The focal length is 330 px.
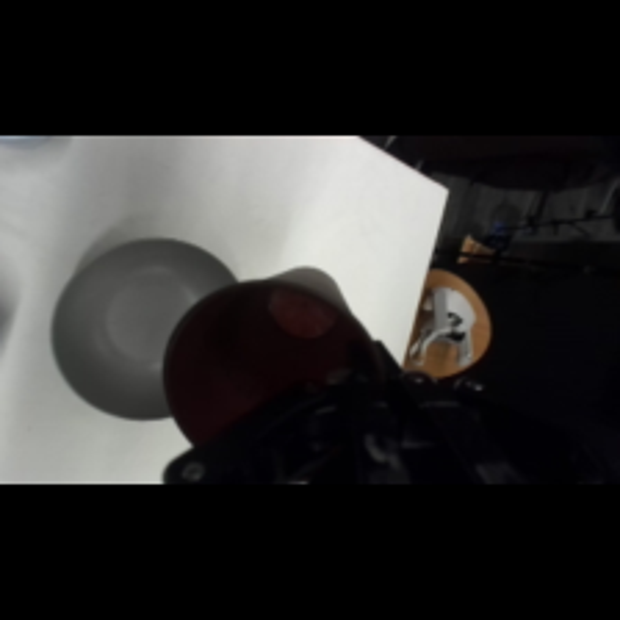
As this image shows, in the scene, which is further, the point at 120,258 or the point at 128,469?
the point at 128,469

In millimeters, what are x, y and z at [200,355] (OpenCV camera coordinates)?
(-55, 21, 166)

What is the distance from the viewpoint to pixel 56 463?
0.340 meters

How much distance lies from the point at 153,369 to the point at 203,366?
0.235m

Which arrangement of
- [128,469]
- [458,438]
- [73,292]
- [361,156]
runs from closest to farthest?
[458,438] → [73,292] → [128,469] → [361,156]

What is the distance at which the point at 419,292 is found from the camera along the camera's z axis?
1.955 feet

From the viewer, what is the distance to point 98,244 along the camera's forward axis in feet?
1.083

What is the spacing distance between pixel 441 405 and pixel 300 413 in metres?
0.041

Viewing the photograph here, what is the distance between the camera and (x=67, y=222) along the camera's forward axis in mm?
315

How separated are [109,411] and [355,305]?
1.140 ft

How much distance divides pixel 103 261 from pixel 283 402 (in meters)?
0.274

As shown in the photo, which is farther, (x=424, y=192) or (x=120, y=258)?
(x=424, y=192)

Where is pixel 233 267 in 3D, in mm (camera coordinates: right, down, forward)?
(-94, -57, 407)

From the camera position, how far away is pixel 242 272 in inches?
16.29

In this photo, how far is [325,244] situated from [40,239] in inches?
12.49

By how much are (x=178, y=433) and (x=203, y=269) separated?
20.1cm

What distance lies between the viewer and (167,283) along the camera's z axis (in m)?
0.364

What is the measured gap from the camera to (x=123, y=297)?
0.343 metres

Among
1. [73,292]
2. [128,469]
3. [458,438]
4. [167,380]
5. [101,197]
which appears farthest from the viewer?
[128,469]

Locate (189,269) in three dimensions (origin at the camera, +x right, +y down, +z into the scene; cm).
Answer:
(-13.2, -4.8, 36.3)

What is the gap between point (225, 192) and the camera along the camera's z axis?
0.388 m

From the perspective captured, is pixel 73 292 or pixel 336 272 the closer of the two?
pixel 73 292

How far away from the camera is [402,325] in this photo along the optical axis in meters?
0.586
